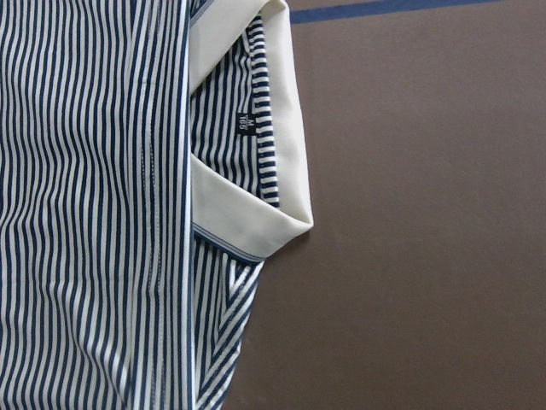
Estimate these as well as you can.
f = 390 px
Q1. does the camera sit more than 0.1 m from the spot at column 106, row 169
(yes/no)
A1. yes

